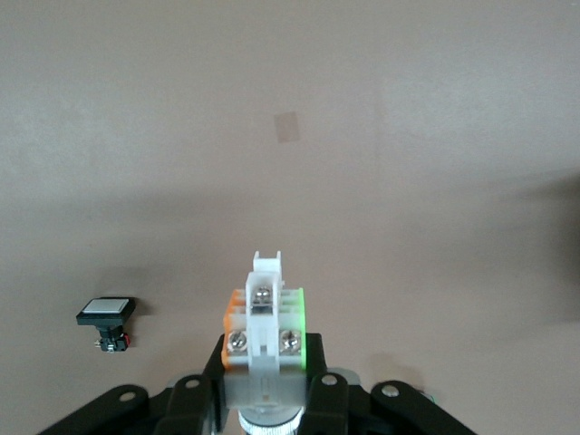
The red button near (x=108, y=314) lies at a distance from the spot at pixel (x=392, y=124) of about 36 centimetres.
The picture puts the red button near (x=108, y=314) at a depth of 37 centimetres.
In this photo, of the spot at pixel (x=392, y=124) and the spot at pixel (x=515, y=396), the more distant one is the spot at pixel (x=515, y=396).
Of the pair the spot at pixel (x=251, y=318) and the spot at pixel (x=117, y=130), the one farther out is the spot at pixel (x=117, y=130).
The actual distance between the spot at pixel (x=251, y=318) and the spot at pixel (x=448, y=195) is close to 33 centimetres.
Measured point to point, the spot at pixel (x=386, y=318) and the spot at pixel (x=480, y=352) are 13 centimetres apart.
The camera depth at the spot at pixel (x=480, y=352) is 42 centimetres.
